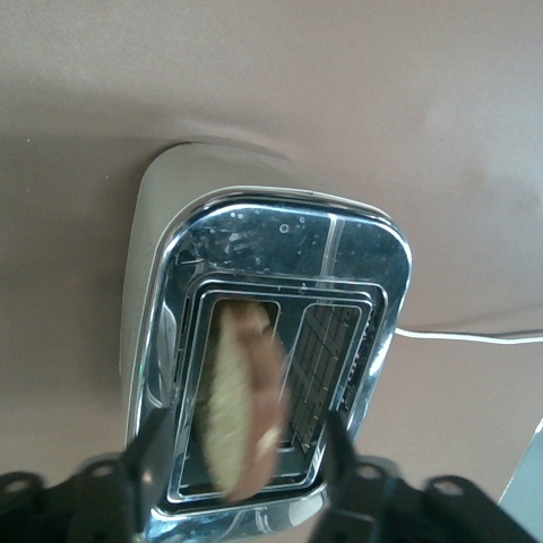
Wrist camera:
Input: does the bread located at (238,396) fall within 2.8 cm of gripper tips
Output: no
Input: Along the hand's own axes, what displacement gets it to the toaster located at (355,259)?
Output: right 5.3 cm / up 5.8 cm / forward 8.5 cm
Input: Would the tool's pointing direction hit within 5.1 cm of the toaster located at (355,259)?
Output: no
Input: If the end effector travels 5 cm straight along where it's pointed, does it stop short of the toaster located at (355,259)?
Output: yes
